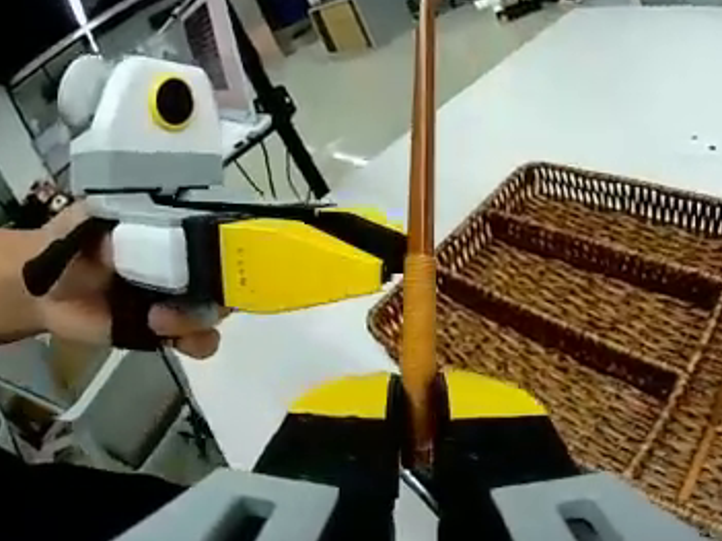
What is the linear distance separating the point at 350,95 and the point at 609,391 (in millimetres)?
3832

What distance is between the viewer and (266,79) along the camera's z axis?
0.763m

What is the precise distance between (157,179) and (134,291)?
2.30 inches

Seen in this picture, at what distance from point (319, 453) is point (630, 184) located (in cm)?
38.6

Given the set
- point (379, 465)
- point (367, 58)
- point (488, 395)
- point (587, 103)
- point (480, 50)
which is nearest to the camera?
point (379, 465)

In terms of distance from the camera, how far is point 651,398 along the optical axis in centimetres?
25.1

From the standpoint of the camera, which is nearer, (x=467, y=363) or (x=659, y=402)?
(x=659, y=402)

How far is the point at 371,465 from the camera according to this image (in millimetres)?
74

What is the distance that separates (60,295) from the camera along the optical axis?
7.66 inches

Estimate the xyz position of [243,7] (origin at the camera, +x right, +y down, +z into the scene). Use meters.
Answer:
(-1.909, -3.858, 5.533)

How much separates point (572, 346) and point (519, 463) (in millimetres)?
260

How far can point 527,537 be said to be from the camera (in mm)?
51

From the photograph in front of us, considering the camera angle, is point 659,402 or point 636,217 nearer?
point 659,402

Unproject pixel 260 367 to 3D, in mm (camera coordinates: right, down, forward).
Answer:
(-113, 111, 473)

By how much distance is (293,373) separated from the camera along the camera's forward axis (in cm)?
44.6

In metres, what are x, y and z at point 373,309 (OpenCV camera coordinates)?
(0.011, 0.035, 0.386)

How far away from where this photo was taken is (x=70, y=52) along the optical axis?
487.9cm

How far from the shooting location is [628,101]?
0.507 metres

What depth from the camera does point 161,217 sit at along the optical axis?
0.142 meters

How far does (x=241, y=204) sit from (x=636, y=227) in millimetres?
359

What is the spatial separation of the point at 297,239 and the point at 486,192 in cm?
43.5

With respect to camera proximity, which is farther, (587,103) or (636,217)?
(587,103)

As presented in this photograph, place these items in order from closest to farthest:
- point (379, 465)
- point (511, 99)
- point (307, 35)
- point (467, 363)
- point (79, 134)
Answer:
1. point (379, 465)
2. point (79, 134)
3. point (467, 363)
4. point (511, 99)
5. point (307, 35)
